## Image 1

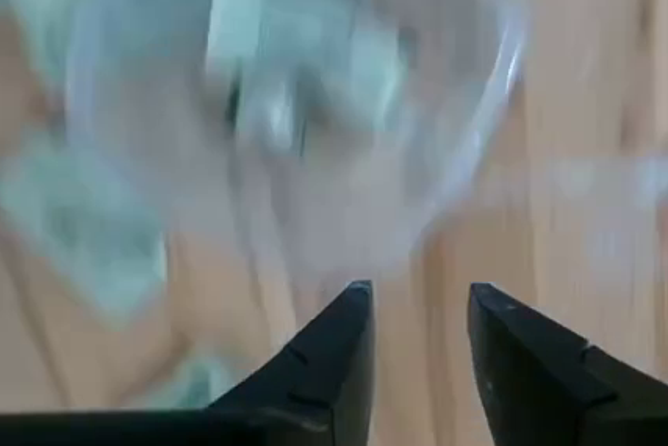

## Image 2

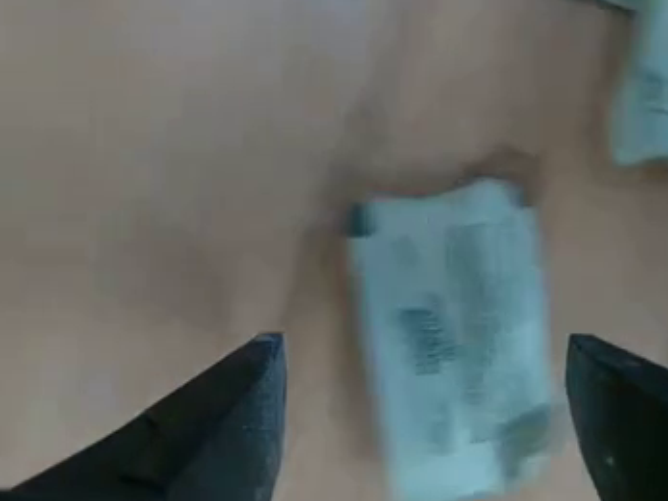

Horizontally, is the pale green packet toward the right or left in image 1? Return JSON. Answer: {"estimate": "left"}
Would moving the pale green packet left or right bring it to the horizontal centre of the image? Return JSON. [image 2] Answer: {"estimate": "left"}
